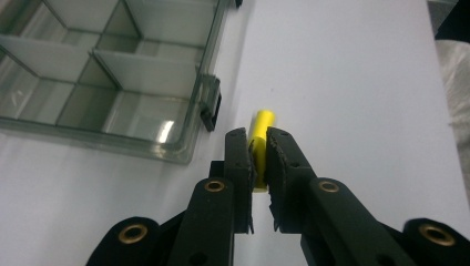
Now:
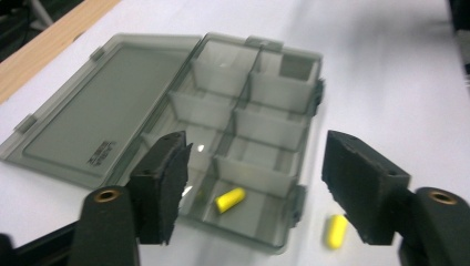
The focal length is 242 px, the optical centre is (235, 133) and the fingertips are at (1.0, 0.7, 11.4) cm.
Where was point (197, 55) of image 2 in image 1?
out of view
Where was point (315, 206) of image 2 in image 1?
[240, 107]
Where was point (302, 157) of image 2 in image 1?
[211, 43]
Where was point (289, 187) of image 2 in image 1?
[195, 81]
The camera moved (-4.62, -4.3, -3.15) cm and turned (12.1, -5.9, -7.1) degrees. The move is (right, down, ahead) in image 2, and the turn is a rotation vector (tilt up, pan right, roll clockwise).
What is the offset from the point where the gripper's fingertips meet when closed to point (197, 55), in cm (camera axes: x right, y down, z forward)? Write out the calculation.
In image 1: out of view, so can't triangulate
Depth ≈ 26.9 cm
Right of the camera = (x − centre x) × depth / focal length = (197 − 235) × 26.9 / 242 = -4.2 cm
Down from the camera = (y − centre y) × depth / focal length = (55 − 133) × 26.9 / 242 = -8.7 cm
From the fingertips = (right, down, depth) − fingertips = (-4.2, -8.7, 26.9) − (1.0, 0.7, 11.4) = (-5.2, -9.4, 15.5) cm
Between the fingers? no
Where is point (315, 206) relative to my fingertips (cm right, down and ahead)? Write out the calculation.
In image 1: (240, 107)
Lens distortion: small
Without the rotation = (240, 107) rotated by (-12.1, 5.9, 7.1) degrees = (265, 161)
Shift in x = 265 − 315 = -50 px
Pixels from centre = 265 − 235 = 30 px
Depth = (focal length × move right − pixels from centre × move ahead) / shift = (242 × (-4.62) − 30 × (-3.15)) / (-50) = (-1118.04 − (-94.5)) / (-50) = -1023.54 / (-50) = 20.5 cm
Right of the camera = (x − centre x) × depth / focal length = (315 − 235) × 20.5 / 242 = 6.8 cm
Down from the camera = (y − centre y) × depth / focal length = (206 − 133) × 20.5 / 242 = 6.2 cm
From the fingertips = (right, down, depth) − fingertips = (6.8, 6.2, 20.5) − (1.0, 0.7, 11.4) = (5.8, 5.5, 9.1) cm
Between the fingers? no
